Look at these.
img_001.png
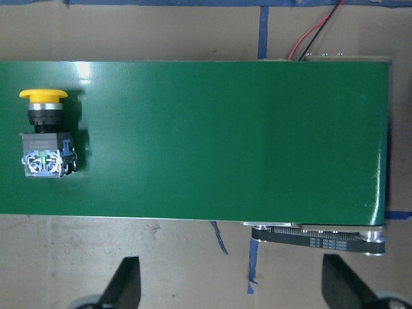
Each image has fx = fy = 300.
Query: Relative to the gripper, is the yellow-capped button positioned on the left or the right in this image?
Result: left
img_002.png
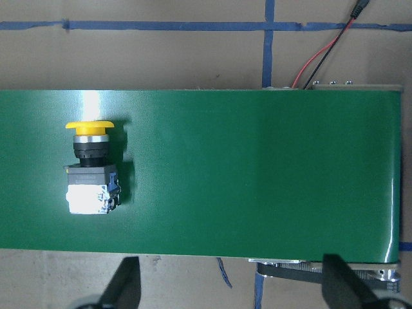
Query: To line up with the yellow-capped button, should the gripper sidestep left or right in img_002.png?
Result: left
